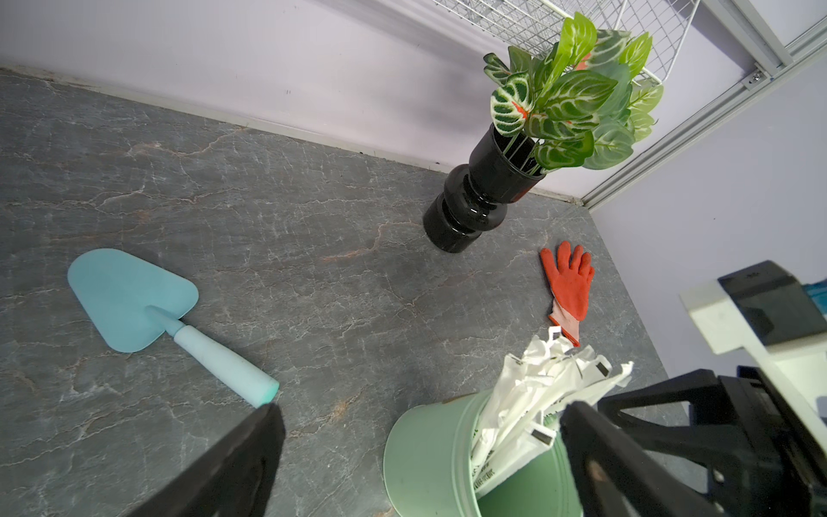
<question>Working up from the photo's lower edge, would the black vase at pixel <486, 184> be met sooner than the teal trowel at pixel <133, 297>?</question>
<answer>no</answer>
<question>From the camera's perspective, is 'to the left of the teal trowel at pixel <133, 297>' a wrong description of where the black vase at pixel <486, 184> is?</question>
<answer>yes</answer>
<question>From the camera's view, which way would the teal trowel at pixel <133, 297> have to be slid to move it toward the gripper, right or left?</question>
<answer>right</answer>
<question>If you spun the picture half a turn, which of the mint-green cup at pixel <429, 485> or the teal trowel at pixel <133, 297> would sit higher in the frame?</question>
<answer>the mint-green cup</answer>
